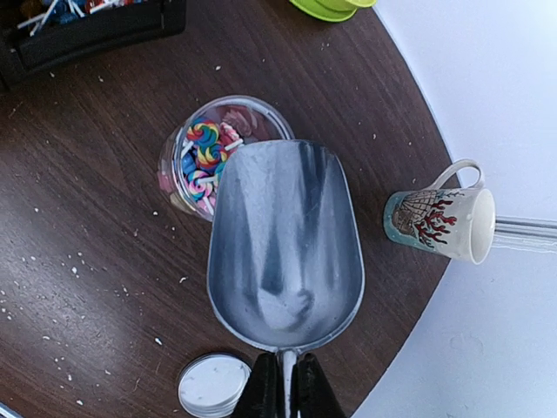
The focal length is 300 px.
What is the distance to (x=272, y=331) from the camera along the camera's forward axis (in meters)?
0.097

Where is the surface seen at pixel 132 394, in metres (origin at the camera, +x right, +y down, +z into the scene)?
(-0.154, 0.191, 0.233)

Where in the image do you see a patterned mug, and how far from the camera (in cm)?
(439, 222), 31.4 cm

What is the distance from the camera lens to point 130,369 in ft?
0.767

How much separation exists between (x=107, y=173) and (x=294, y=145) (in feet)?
0.587

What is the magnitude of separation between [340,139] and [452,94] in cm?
25.2

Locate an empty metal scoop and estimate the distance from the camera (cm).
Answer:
(284,243), 11.7 cm

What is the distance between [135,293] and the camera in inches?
9.36

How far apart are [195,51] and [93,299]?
0.250 m

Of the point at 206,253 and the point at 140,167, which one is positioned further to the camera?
the point at 206,253

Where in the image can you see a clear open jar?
(213,157)

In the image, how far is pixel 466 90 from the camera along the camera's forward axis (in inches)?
15.50

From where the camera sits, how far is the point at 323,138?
337mm

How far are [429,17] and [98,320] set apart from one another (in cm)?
56.2

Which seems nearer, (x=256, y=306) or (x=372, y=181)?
(x=256, y=306)

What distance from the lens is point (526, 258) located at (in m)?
0.464

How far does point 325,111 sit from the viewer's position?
33.6cm

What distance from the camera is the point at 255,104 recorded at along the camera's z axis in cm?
18.9

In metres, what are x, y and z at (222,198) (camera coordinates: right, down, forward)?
(-0.025, -0.003, 0.120)

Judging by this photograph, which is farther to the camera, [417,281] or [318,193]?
[417,281]
